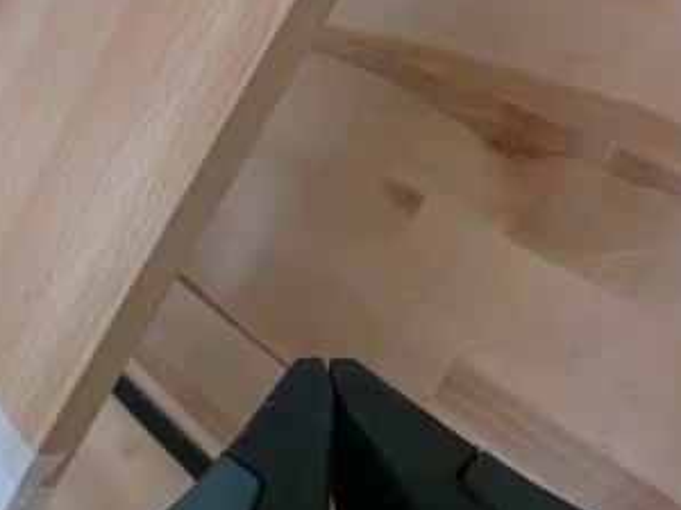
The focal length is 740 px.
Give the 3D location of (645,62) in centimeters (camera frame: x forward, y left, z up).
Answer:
(25.9, -10.1, 6.4)

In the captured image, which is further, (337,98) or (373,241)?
(337,98)

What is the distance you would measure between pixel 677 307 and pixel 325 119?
157 mm

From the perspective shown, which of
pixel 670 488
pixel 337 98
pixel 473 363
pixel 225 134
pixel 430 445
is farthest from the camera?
pixel 337 98

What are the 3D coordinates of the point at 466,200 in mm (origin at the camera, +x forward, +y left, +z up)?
(279, -46, 20)

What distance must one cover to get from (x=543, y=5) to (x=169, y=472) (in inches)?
9.55

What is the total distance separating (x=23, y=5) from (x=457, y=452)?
17.5cm

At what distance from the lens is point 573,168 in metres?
0.26

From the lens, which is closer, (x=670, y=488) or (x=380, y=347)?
(x=670, y=488)

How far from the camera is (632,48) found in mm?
263

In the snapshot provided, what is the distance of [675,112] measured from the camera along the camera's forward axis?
251 mm

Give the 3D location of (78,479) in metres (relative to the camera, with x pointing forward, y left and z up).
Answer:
(0.343, 0.126, -0.108)

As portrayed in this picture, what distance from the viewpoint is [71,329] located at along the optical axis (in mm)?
157

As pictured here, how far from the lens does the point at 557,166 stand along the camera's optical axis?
0.27 m

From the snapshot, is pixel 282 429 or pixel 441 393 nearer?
pixel 282 429

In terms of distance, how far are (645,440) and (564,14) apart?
151mm

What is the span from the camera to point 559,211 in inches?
10.29

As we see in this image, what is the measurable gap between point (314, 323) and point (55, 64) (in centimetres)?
15.2

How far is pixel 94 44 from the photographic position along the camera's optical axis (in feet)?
0.57

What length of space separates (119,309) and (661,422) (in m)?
0.17

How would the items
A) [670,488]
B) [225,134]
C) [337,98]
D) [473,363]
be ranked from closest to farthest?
[225,134] < [670,488] < [473,363] < [337,98]

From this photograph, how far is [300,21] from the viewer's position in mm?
150

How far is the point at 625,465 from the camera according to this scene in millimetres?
232
